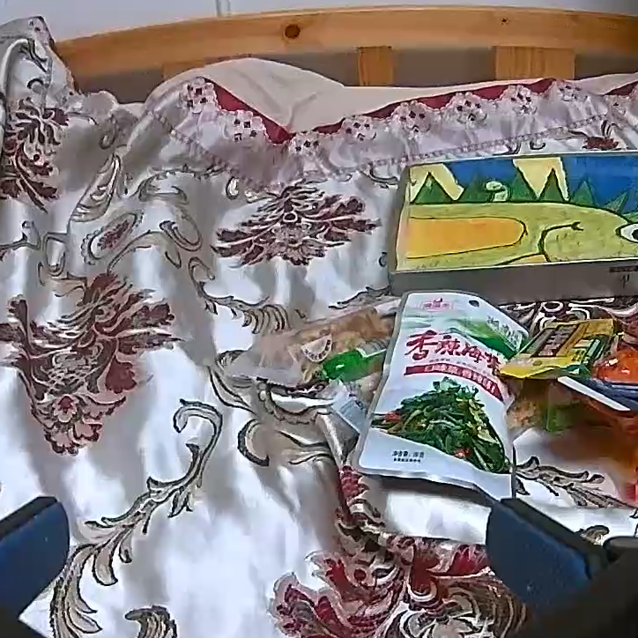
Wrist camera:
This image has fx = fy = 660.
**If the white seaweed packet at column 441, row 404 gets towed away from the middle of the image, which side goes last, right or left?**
Left.

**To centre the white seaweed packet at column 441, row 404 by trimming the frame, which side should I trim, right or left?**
Left.

